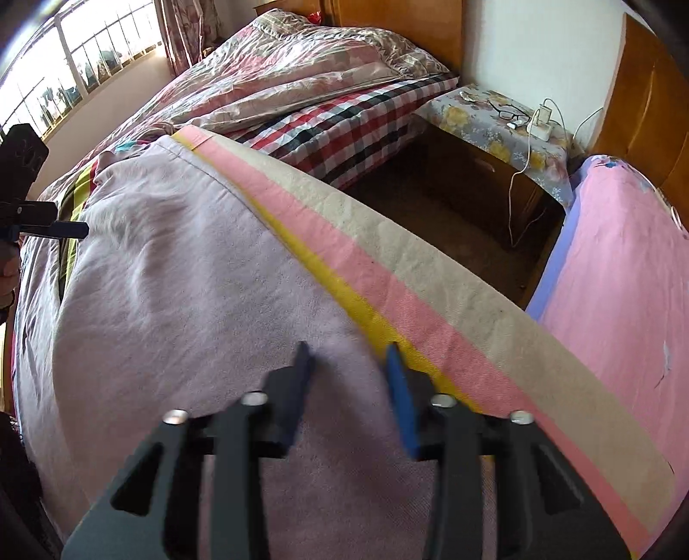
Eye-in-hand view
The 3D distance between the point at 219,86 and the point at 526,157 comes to 130.3 cm.
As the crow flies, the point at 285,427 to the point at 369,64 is 113.9 cm.
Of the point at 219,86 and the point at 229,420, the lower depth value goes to the point at 229,420.
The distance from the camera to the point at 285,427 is 6.6 cm.
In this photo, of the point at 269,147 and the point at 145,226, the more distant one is the point at 269,147.
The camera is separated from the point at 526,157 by 59.5 cm.
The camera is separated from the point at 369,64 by 76.5 cm.
